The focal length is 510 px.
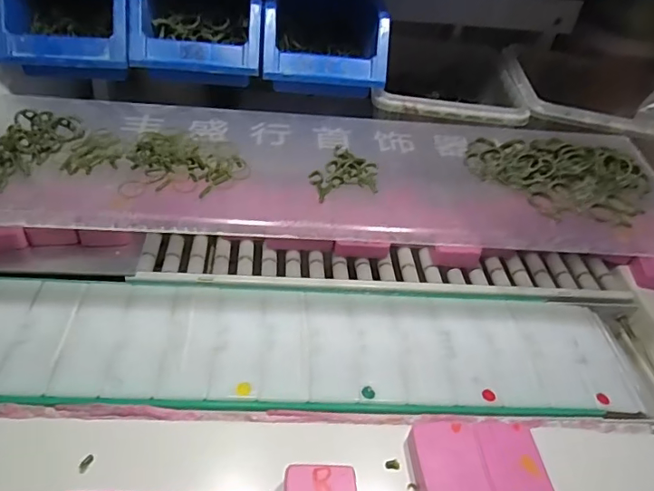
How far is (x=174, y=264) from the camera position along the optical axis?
1.594ft

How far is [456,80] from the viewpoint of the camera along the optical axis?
672 mm

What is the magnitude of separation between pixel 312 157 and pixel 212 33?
7.82 inches

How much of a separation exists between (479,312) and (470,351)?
1.85 inches

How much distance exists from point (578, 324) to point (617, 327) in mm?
82

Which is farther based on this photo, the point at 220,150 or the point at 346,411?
the point at 220,150

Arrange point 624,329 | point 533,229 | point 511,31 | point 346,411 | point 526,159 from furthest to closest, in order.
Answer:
1. point 511,31
2. point 624,329
3. point 526,159
4. point 533,229
5. point 346,411

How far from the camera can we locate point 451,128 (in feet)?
1.709

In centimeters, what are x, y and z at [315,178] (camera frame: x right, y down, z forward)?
(-1.0, -5.6, 42.8)

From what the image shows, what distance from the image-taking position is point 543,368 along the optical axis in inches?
16.78

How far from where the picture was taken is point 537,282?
1.735ft

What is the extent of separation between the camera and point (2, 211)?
1.205 feet

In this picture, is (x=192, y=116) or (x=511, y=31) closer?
(x=192, y=116)

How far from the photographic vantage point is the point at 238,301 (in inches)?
17.40

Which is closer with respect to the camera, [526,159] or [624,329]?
[526,159]

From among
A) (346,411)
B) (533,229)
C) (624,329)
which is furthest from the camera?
(624,329)

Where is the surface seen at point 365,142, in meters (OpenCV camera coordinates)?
(0.036, -0.097, 0.487)

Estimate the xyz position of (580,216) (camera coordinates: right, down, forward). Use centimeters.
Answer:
(21.2, -2.4, 43.6)

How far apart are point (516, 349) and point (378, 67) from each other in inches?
11.72

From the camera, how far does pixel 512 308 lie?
47.5 centimetres

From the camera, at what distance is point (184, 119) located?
480 millimetres

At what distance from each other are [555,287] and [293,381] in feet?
0.980

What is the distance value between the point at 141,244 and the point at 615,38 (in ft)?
2.031
